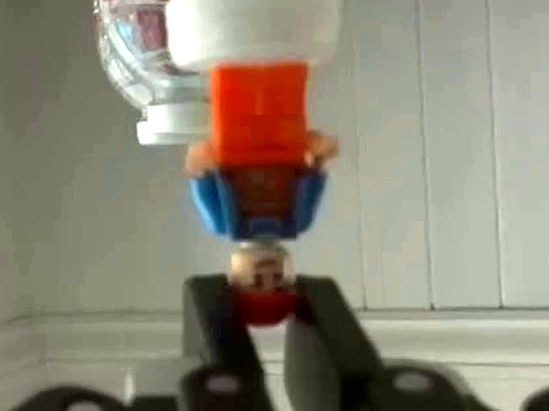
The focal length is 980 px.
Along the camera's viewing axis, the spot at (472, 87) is 1.2 meters out.
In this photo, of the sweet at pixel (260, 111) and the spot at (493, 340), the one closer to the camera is the sweet at pixel (260, 111).
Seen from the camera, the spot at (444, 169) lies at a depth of 1.2 meters.
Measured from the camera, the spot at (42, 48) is 1.3 meters away.
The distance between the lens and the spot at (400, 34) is 1.2 meters.
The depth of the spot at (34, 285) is 1.3 meters.
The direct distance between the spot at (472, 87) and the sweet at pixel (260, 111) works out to 1.1 meters.
